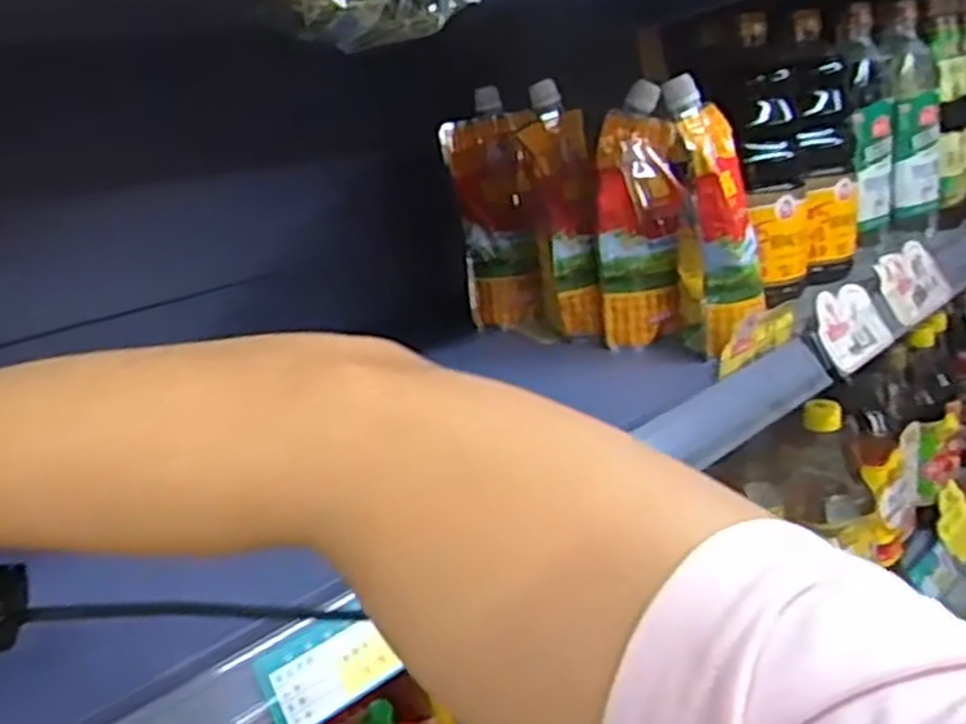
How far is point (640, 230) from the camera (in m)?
0.686
